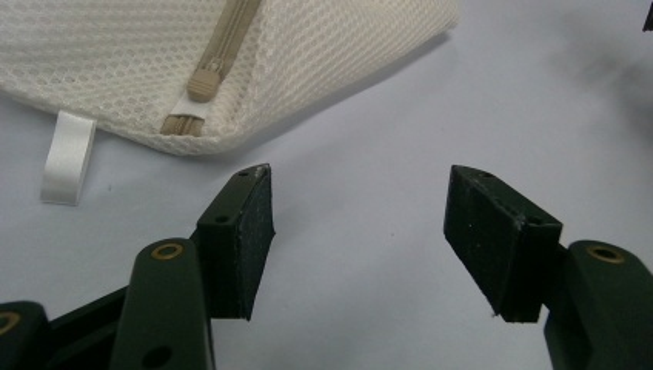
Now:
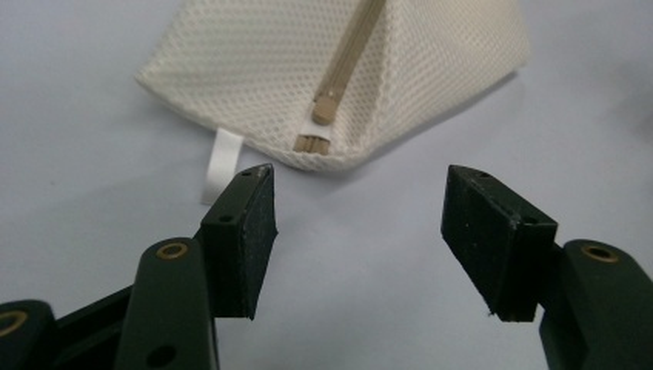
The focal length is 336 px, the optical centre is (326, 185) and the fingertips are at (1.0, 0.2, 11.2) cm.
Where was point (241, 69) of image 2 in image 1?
[89, 40]
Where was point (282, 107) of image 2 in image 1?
[149, 83]
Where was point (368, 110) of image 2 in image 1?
[249, 81]
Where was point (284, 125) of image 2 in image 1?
[148, 105]
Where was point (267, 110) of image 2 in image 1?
[128, 88]
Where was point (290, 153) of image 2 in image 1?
[156, 136]
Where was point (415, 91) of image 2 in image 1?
[306, 57]
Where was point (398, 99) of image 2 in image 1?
[282, 66]
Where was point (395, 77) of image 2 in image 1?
[272, 40]
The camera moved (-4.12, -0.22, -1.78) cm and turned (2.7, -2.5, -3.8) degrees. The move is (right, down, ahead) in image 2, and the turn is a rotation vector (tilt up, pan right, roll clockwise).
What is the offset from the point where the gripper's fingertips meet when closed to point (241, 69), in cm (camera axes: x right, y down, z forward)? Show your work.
In image 1: (89, 40)
Lens distortion: small
Corrected for the turn = (89, 40) rotated by (-2.7, 2.5, 3.8) degrees = (124, 48)
Parallax in x = 124 − 241 = -117 px
Pixels from centre = 124 − 326 = -202 px
Depth = (focal length × move right − pixels from centre × move ahead) / parallax = (336 × (-4.12) − (-202) × (-1.78)) / (-117) = (-1384.32 − 359.56) / (-117) = -1743.88 / (-117) = 14.9 cm
Right of the camera = (x − centre x) × depth / focal length = (241 − 326) × 14.9 / 336 = -3.8 cm
Down from the camera = (y − centre y) × depth / focal length = (69 − 185) × 14.9 / 336 = -5.1 cm
Offset = (right, down, depth) − fingertips = (-3.8, -5.1, 14.9) − (1.0, 0.2, 11.2) = (-4.8, -5.3, 3.7) cm
Between the fingers? no
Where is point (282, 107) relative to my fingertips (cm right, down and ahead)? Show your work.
In image 1: (149, 83)
Lens distortion: small
Corrected for the turn = (149, 83) rotated by (-2.7, 2.5, 3.8) degrees = (176, 91)
Parallax in x = 176 − 282 = -106 px
Pixels from centre = 176 − 326 = -150 px
Depth = (focal length × move right − pixels from centre × move ahead) / parallax = (336 × (-4.12) − (-150) × (-1.78)) / (-106) = (-1384.32 − 267) / (-106) = -1651.32 / (-106) = 15.6 cm
Right of the camera = (x − centre x) × depth / focal length = (282 − 326) × 15.6 / 336 = -2.0 cm
Down from the camera = (y − centre y) × depth / focal length = (107 − 185) × 15.6 / 336 = -3.6 cm
Offset = (right, down, depth) − fingertips = (-2.0, -3.6, 15.6) − (1.0, 0.2, 11.2) = (-3.0, -3.8, 4.4) cm
Between the fingers? no
